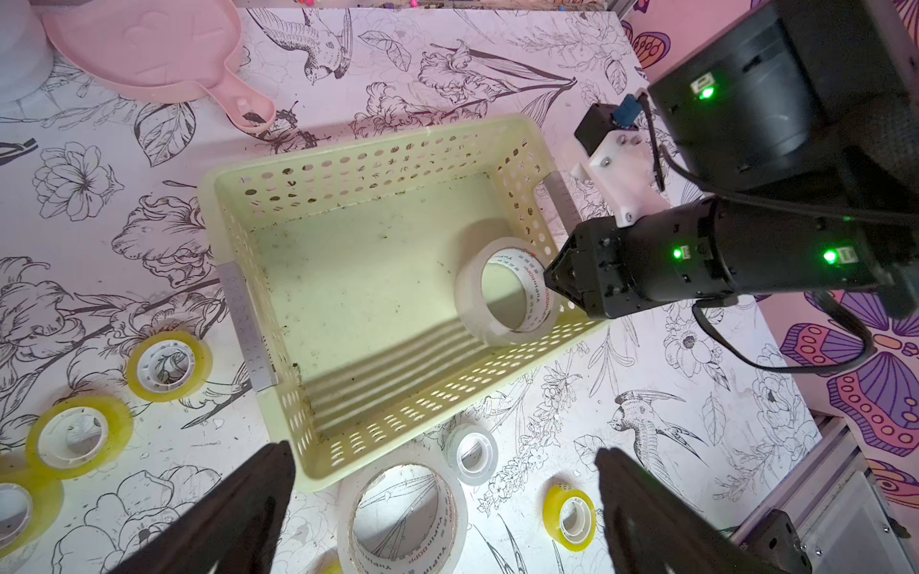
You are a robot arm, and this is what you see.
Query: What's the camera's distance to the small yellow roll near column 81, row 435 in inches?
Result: 9.0
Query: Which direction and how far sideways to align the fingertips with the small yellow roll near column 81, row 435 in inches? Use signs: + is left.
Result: +10.1
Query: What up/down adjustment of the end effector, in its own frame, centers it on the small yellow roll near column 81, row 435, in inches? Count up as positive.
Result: -4.2
